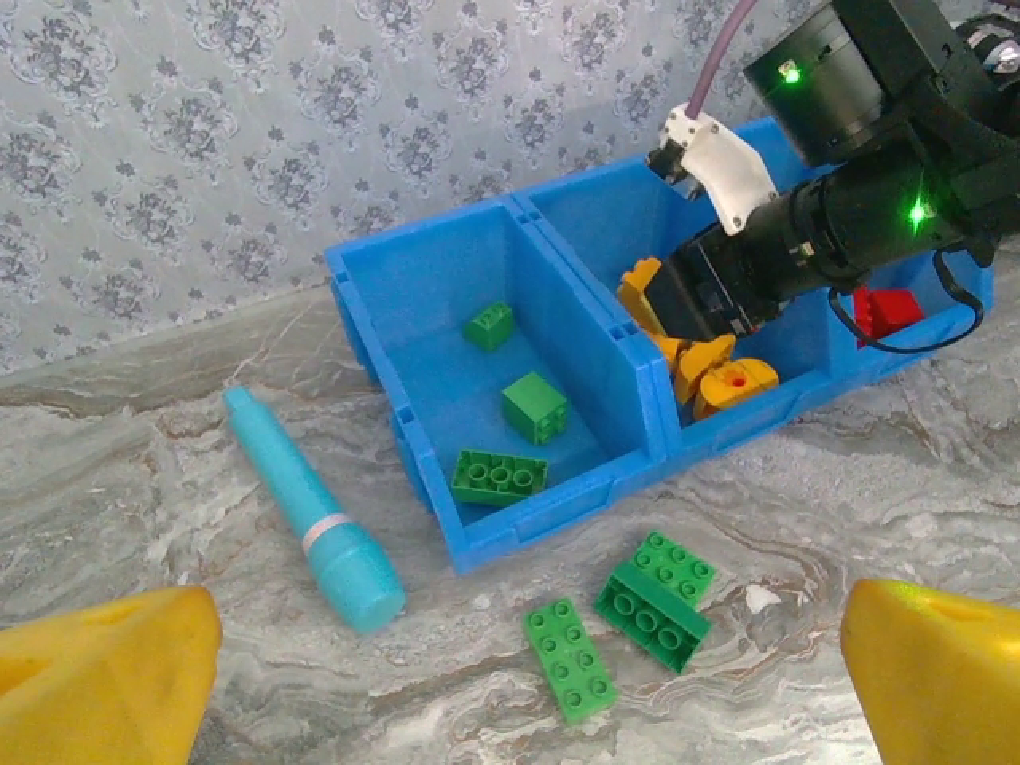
the green brick @ (582, 686) span (cm) = 6
width of the green brick @ (582, 686) in scene (cm) = 3
point-to-point distance the blue tray @ (547, 247)–the green brick @ (582, 686) (cm) = 29
closest between the blue tray @ (547, 247) and the green brick @ (582, 686) = green brick
the teal tube @ (353, 569) distance from lens (cm) = 37
